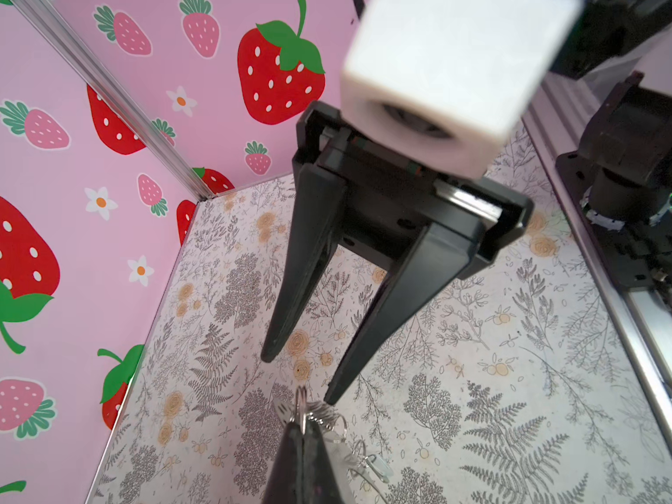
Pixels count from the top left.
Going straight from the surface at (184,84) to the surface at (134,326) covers 18.9 inches.
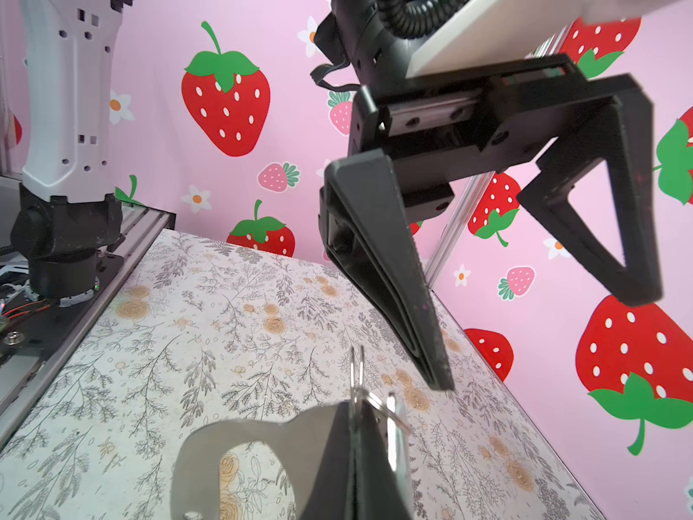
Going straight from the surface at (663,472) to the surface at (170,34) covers 40.8 inches.
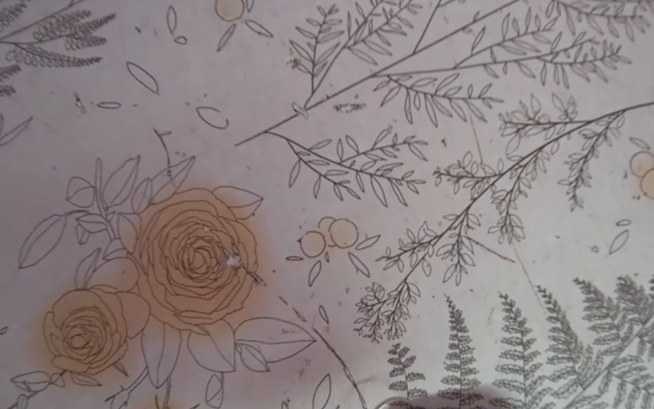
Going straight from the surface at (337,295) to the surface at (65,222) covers 3.5 inches.
